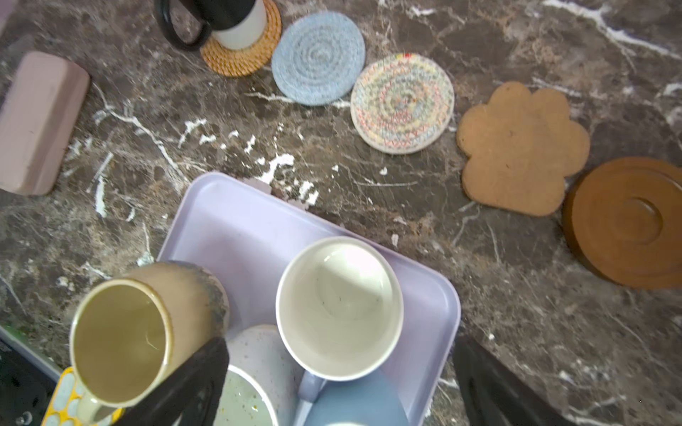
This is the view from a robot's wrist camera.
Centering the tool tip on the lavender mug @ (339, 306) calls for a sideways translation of 3 millimetres to the right.
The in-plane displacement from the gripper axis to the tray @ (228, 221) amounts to 121 millimetres to the left and 42 millimetres down.
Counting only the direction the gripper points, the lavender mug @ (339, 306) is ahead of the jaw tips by 113 millimetres.
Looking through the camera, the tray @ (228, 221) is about 269 millimetres away.
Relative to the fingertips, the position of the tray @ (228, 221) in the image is higher.
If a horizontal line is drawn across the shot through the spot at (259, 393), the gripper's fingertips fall above it.
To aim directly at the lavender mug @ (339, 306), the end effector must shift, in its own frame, down.
